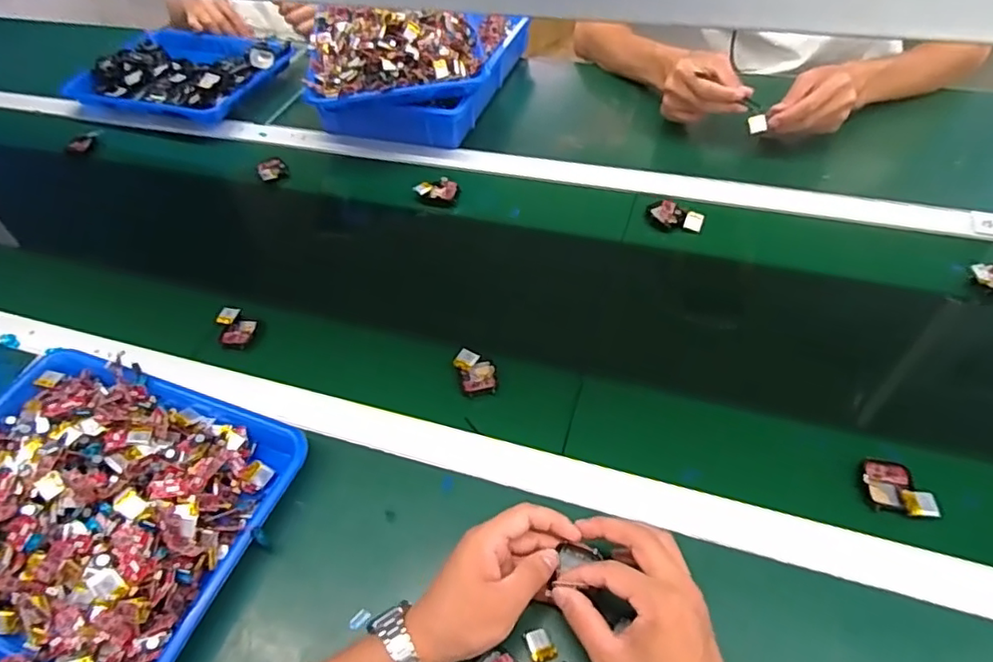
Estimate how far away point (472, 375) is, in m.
0.583
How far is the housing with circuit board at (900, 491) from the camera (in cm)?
48.5
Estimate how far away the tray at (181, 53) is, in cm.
102.1
